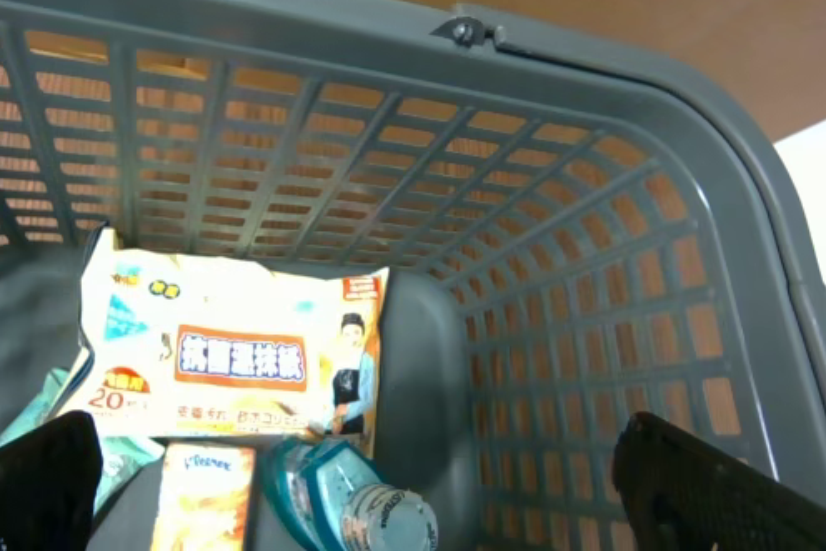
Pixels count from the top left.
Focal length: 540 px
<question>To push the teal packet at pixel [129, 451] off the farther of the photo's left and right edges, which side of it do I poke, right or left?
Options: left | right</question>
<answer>left</answer>
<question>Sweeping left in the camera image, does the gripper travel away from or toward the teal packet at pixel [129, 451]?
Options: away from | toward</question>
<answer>toward</answer>
